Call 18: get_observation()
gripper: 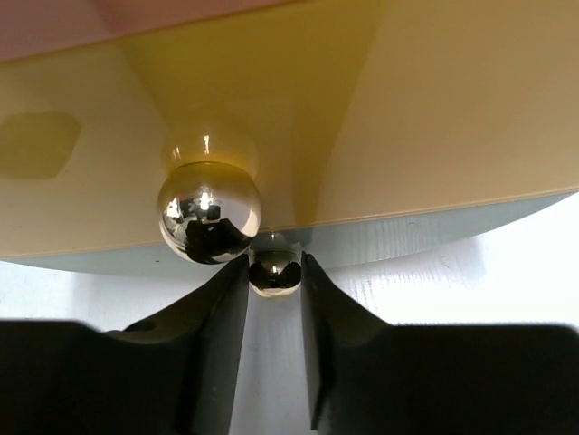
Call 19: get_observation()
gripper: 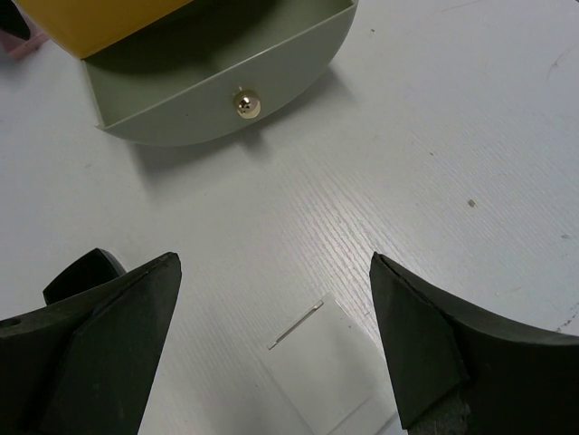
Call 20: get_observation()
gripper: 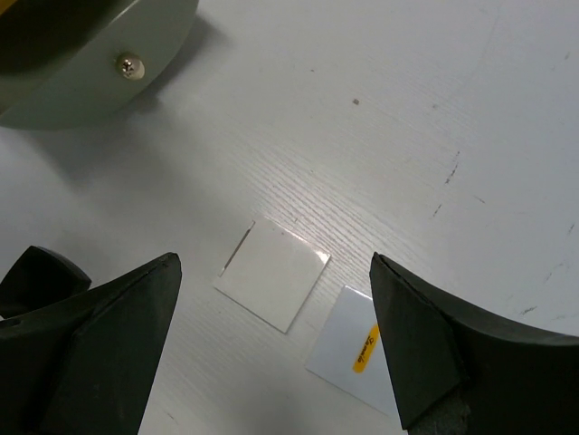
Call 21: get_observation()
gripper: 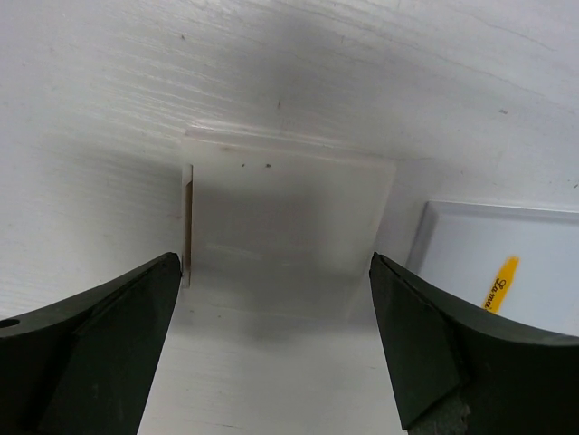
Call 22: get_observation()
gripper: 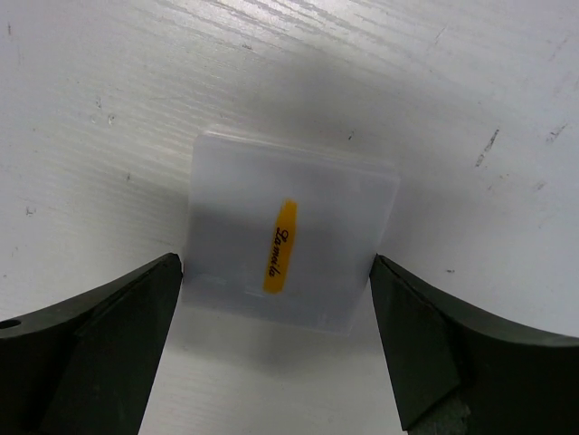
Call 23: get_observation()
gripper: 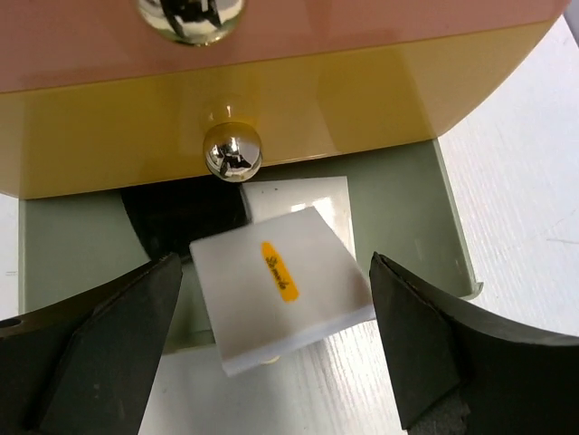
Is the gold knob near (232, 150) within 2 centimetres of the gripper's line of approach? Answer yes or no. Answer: no
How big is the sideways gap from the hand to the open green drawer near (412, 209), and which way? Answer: right by 7.2 centimetres
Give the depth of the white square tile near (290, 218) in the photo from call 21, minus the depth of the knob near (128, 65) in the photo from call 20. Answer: -16.6 centimetres
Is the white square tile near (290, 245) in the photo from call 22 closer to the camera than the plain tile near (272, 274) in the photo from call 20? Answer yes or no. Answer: yes
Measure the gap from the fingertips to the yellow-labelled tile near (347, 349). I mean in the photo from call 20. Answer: about 17.0 centimetres
